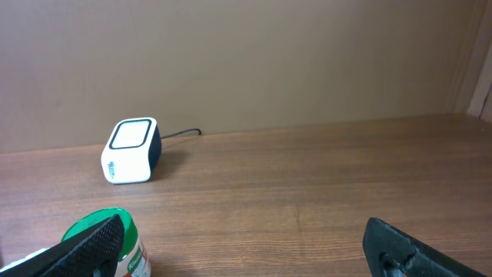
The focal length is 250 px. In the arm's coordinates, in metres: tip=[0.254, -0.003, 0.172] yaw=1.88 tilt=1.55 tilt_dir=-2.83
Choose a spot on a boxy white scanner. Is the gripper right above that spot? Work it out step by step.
Boxy white scanner: at (131, 155)
Where the gripper would land: below the picture
Error right in the picture ≈ -0.222 m
Error up in the picture ≈ 0.322 m
Picture right, in the arm's axes = (cos(yaw), sin(yaw)) = (cos(1.88), sin(1.88)) = (-0.304, 0.953)
Picture up, in the arm's axes = (-sin(yaw), cos(yaw)) = (-0.953, -0.304)
Move = error right · picture right + error up · picture up = -0.222 · (-0.304, 0.953) + 0.322 · (-0.953, -0.304) = (-0.239, -0.309) m
Target = tip + move = (0.254, -0.003) + (-0.239, -0.309) = (0.015, -0.312) m
Length of the move = √((-0.239)² + (-0.309)²) = 0.391 m
Lined up (within 0.02 m)? 0.391 ≥ 0.02, so no
